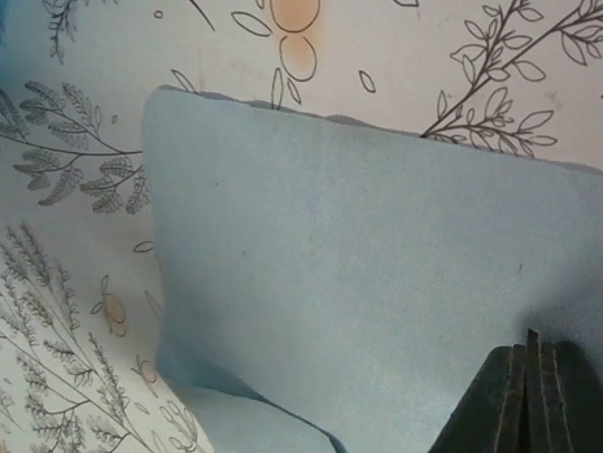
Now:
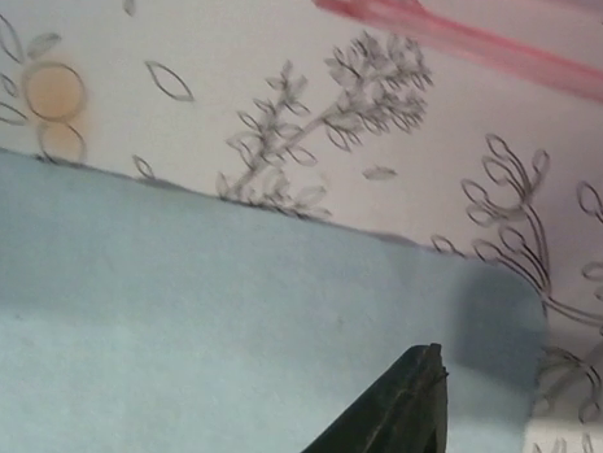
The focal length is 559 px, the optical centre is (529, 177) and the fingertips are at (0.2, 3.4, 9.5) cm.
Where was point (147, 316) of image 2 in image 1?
[341, 256]
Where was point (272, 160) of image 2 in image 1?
[497, 75]
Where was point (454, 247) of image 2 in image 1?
out of view
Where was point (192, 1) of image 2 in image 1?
out of view
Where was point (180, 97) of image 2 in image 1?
[407, 5]
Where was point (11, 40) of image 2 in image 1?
out of view
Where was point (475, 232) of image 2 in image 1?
out of view
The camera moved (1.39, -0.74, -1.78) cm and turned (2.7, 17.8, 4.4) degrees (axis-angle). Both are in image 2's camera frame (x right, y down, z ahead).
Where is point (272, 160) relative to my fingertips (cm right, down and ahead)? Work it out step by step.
Same point in image 1: (497, 75)
Lens distortion: small
Corrected for the turn = (497, 75) rotated by (-2.7, -17.8, -4.4) degrees = (307, 106)
Shift in y = 106 - 160 = -54 px
Pixels from centre = 106 - 177 = -71 px
Depth = (focal length * move down - pixels from centre * move ahead) / shift = (559 * (-0.74) - (-71) * (-1.78)) / (-54) = (-413.66 - 126.38) / (-54) = -540.04 / (-54) = 10.0 cm
Right of the camera = (x - centre x) * depth / focal length = (272 - 529) * 10.0 / 559 = -4.6 cm
Down from the camera = (y - centre y) * depth / focal length = (160 - 177) * 10.0 / 559 = -0.3 cm
Offset = (right, down, depth) - fingertips = (-4.6, -0.3, 10.0) - (0.2, 3.4, 9.5) = (-4.8, -3.7, 0.5) cm
Between the fingers? no
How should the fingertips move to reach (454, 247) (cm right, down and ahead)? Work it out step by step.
Same point in image 1: out of view, so can't triangulate
Depth by eye: about 10.1 cm
Right of the camera = (x - centre x) * depth / focal length = (454 - 529) * 10.1 / 559 = -1.4 cm
Down from the camera = (y - centre y) * depth / focal length = (247 - 177) * 10.1 / 559 = 1.3 cm
Offset = (right, down, depth) - fingertips = (-1.4, 1.3, 10.1) - (0.2, 3.4, 9.5) = (-1.6, -2.1, 0.6) cm
Between the fingers? maybe
